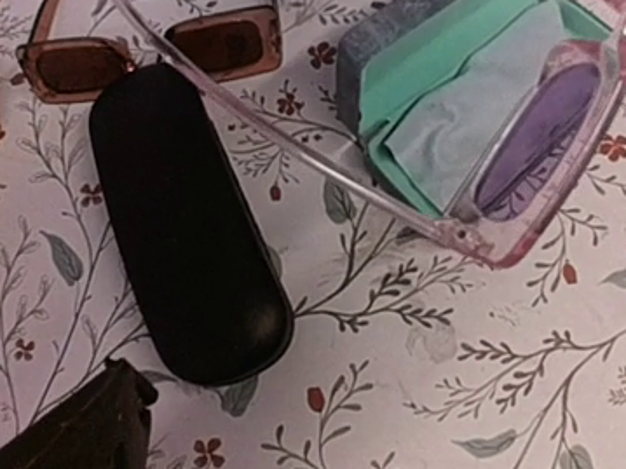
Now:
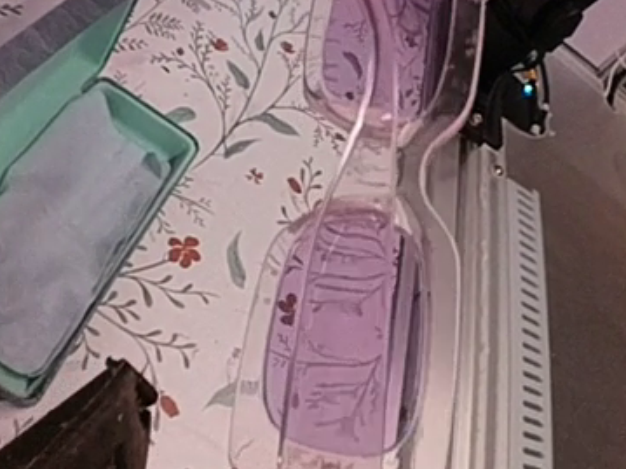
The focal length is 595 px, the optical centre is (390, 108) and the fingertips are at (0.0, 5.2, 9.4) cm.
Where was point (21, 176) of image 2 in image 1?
[482, 63]
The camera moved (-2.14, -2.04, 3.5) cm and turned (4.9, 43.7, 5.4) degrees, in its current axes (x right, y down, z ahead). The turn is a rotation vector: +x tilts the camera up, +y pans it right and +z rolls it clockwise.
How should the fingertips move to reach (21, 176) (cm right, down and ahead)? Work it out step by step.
Same point in image 1: (482, 63)
Lens distortion: too large to triangulate
Depth by eye ≈ 21.6 cm
Right of the camera ≈ -15.5 cm
Down from the camera ≈ 2.9 cm
From the fingertips = (right, down, depth) − fingertips = (-15.5, 2.9, 21.6) − (0.0, 5.2, 9.4) = (-15.5, -2.3, 12.2) cm
Between the fingers? no
